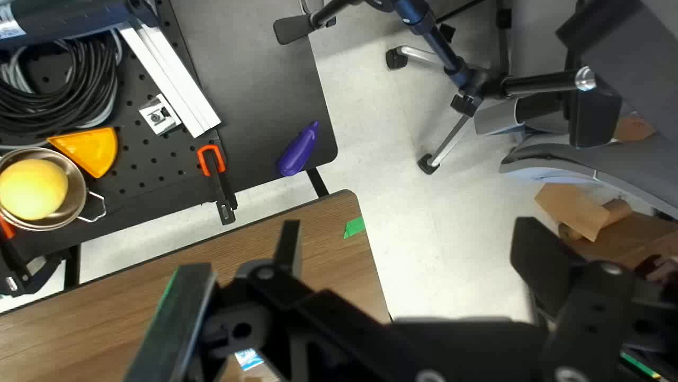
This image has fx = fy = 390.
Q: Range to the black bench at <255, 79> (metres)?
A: approx. 0.535 metres
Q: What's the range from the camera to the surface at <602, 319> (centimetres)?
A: approx. 8.9 centimetres
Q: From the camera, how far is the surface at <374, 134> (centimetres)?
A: approx. 129.6 centimetres
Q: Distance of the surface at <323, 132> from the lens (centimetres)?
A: approx. 58.0 centimetres
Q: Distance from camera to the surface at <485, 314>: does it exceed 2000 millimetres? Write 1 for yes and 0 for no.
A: 0
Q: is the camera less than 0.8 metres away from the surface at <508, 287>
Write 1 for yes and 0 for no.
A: 0
